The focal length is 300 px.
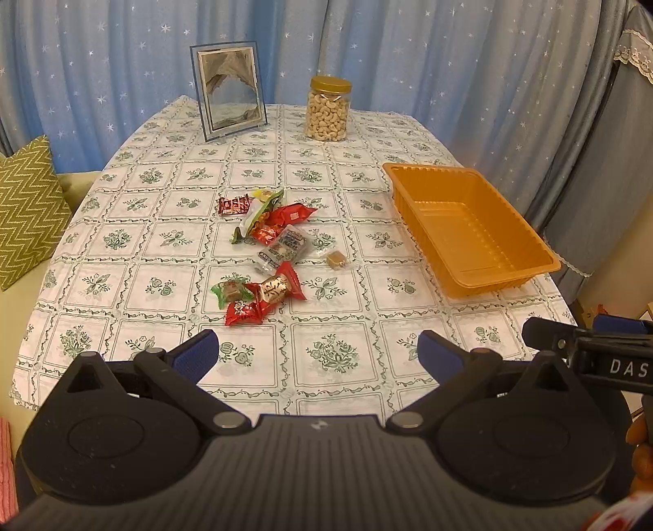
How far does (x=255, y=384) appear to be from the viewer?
0.884ft

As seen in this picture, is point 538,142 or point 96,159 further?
point 538,142

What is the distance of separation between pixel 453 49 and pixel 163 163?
0.97m

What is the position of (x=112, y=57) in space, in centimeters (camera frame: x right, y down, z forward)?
(-64.5, -62.9, 63.2)

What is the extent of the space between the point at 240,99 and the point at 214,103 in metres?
0.07

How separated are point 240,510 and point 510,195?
5.169 ft

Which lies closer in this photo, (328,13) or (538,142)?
(328,13)

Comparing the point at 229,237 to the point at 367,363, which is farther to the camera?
the point at 229,237

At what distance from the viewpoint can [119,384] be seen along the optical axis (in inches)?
2.58

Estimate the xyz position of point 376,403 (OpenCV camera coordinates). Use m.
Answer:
(0.056, 0.139, 0.266)

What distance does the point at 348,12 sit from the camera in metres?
0.67

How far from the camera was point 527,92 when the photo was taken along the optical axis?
0.88 m

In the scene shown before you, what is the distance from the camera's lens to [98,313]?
0.952 ft

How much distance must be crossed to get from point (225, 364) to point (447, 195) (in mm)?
469

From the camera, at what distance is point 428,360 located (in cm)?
12.4

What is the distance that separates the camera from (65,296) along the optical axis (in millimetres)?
295

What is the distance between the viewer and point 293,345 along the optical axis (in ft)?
1.00

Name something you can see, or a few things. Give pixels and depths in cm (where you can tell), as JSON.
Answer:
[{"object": "floral-checked cloth worktop", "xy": [172, 163], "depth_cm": 52.4}, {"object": "cream sofa", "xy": [16, 327]}]
